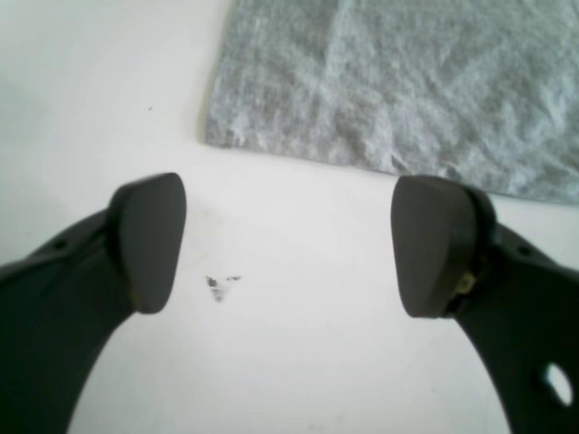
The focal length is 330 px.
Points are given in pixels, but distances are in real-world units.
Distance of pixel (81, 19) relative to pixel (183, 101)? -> ~0.103 metres
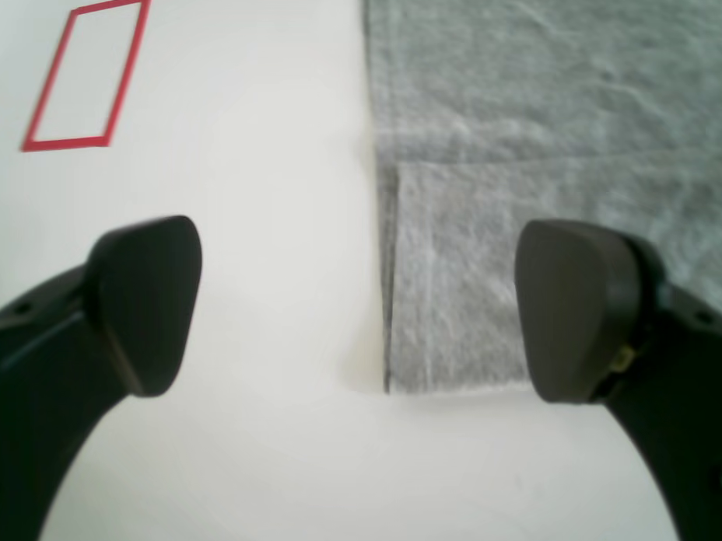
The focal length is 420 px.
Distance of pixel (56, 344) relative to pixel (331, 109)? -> ~0.261 metres
